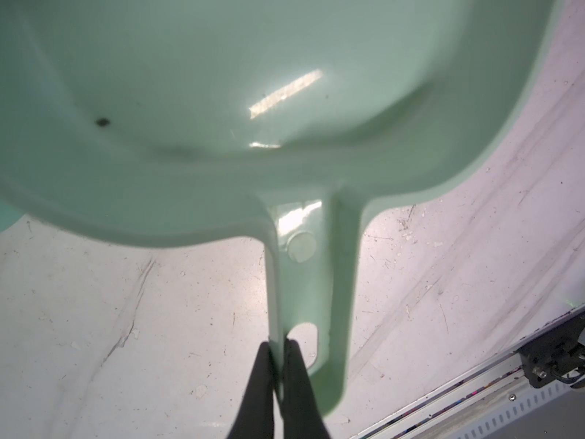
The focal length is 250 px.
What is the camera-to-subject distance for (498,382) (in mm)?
352

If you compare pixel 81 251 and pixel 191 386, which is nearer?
pixel 81 251

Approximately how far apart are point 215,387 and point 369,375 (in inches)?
7.09

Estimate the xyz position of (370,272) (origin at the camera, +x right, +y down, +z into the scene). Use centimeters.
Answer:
(8.0, 5.1, 26.3)

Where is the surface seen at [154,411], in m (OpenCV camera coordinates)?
(-0.150, 0.194, 0.263)

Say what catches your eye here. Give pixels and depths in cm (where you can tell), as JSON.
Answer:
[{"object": "table", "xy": [87, 304], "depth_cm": 21.7}, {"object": "mint-green dustpan", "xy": [239, 113]}]

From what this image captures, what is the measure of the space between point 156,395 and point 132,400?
25mm

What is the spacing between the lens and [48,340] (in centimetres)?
22.0

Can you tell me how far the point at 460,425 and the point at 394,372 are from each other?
15.5 centimetres

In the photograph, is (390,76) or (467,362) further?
(467,362)

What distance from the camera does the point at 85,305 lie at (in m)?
0.217

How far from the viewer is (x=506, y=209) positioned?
27.2 cm

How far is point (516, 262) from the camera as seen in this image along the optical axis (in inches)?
11.61

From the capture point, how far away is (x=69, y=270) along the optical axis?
0.206 metres

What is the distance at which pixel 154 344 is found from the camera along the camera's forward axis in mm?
241

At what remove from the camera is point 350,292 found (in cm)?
8.2

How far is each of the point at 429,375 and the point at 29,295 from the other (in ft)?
1.427

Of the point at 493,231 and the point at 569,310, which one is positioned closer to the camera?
the point at 493,231
